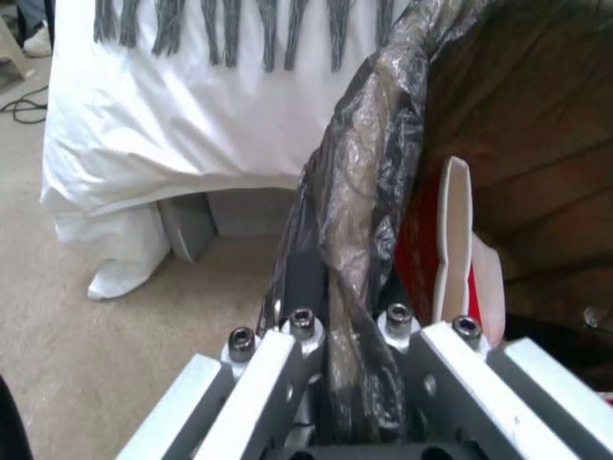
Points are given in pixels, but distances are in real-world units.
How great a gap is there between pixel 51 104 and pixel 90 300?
0.343m

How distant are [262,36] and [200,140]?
0.166 meters

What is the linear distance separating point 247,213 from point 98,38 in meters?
0.382

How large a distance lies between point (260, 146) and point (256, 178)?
0.059m

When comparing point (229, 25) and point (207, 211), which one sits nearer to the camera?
point (229, 25)

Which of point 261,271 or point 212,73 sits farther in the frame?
point 261,271

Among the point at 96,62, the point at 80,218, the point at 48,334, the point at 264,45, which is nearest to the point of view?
the point at 264,45

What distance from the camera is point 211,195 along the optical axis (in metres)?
0.718

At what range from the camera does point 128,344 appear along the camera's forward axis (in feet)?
2.093

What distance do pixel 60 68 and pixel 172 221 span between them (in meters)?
0.278

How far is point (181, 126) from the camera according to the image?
19.33 inches

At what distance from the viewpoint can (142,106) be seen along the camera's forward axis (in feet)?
1.582

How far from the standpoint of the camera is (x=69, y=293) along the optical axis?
27.79 inches

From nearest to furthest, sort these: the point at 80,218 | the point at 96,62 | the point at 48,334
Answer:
the point at 96,62 < the point at 80,218 < the point at 48,334

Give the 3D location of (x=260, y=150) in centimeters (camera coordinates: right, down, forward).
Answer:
(-7.0, -9.6, 48.9)

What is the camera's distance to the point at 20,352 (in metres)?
0.623

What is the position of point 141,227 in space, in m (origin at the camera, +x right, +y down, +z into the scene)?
(-0.337, -0.007, 0.635)

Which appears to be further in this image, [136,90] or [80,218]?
[80,218]

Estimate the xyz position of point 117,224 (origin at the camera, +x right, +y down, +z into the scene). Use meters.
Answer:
(-0.367, -0.010, 0.602)

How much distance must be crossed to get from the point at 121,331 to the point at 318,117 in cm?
54.0

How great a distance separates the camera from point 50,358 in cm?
62.0

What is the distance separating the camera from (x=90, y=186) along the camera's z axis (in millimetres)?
529

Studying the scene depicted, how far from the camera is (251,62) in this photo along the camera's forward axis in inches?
16.88
